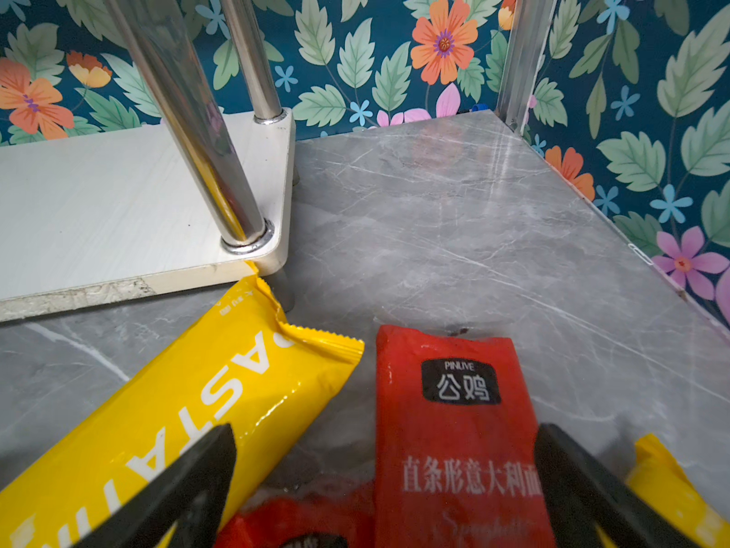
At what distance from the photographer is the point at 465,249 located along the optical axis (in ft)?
0.82

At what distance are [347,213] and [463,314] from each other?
0.471 feet

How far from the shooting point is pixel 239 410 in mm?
120

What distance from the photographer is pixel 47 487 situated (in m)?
0.12

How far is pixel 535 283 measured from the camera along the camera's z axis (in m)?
0.22

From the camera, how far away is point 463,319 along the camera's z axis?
0.21 metres

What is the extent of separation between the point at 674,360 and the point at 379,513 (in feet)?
0.63

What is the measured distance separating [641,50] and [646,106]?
0.153ft

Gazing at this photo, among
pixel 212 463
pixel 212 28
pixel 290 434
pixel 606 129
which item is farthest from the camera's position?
pixel 212 28

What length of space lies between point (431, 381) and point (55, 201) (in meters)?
0.29

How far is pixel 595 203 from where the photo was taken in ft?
1.13

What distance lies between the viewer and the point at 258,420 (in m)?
0.12

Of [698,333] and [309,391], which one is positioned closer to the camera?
[309,391]

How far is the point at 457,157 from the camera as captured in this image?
0.34 metres

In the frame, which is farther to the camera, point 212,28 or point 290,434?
point 212,28

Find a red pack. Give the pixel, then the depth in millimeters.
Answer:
(454,427), 142 millimeters

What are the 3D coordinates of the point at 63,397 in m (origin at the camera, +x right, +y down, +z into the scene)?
(-0.191, 0.073, 0.209)

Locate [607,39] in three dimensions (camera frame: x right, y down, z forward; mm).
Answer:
(243, -221, 287)
